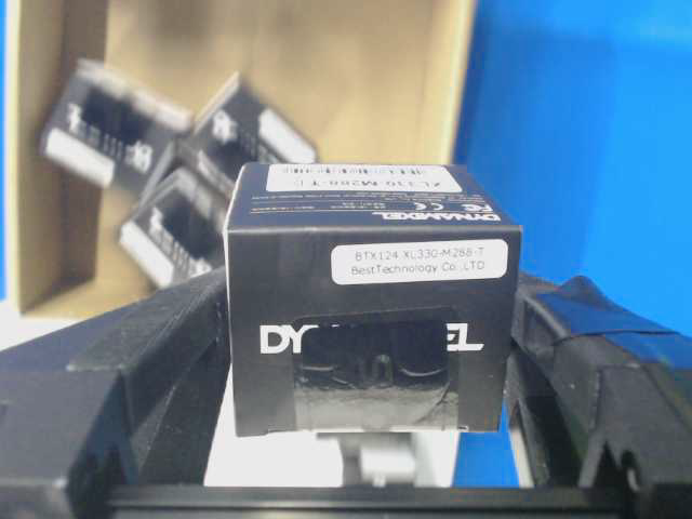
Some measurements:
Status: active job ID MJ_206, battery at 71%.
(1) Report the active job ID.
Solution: The active job ID is MJ_206.
(2) From this vantage point, how far off is the small black labelled box at (369, 297)?
Solution: 5.2 inches
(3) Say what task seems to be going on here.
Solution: Picking or placing small boxed items.
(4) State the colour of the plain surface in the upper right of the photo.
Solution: The surface in the upper right is bright blue.
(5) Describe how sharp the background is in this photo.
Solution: Blurry and out of focus.
(6) camera to the surface at (475, 400) longer than camera to the surface at (130, 257)? Write 1 for yes and 0 for no.
Solution: 0
(7) Could you estimate how far the surface at (162, 78) is from the camera?
Solution: 16.0 inches
